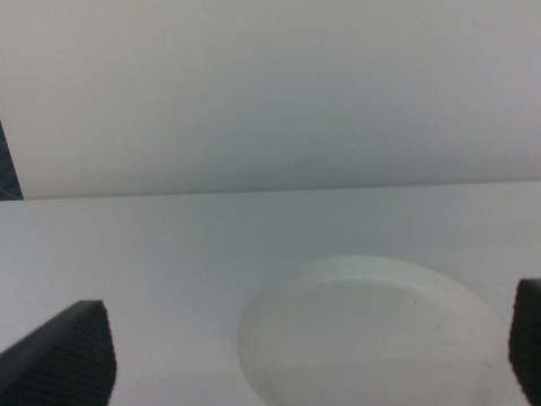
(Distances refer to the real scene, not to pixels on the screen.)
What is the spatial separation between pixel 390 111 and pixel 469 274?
23.8 cm

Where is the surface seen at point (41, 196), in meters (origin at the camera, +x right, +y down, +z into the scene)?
(-0.275, -0.007, 0.631)

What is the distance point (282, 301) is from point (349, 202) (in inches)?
7.05

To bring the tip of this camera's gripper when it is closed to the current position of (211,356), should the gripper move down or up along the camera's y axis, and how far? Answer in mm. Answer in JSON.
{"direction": "down", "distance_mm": 78}

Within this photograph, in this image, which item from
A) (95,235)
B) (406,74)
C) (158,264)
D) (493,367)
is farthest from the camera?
(406,74)

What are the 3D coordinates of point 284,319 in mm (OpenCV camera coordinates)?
(11, 88, 386)

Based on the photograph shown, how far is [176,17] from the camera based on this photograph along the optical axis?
0.54 m

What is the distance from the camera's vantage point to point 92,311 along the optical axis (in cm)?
11.2

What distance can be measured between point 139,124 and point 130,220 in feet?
0.41

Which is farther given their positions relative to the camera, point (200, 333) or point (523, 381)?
point (200, 333)

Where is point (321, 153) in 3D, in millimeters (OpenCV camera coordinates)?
(62, -60, 616)

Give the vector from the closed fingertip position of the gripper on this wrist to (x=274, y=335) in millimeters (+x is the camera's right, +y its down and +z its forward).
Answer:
(-7, 67, 253)

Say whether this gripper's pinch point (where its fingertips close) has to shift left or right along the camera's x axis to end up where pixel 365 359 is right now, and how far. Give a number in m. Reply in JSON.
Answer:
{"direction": "right", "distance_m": 0.056}

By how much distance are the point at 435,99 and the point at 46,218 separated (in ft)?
1.46

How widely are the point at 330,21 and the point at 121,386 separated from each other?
405mm

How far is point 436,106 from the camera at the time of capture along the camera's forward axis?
1.943ft

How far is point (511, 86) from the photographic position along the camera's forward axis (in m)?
0.58

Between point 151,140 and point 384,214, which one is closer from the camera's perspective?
point 384,214

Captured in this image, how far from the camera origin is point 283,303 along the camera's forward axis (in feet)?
1.32

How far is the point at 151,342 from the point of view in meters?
0.37

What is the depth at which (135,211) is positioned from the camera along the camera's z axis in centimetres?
54.4

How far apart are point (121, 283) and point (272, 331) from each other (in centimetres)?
14.2

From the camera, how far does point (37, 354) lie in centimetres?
9.3

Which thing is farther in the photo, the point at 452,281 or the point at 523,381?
the point at 452,281

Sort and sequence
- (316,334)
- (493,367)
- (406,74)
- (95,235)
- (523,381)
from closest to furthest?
(523,381) → (493,367) → (316,334) → (95,235) → (406,74)

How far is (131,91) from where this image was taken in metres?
0.57

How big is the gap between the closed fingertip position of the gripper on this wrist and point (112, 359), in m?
0.05
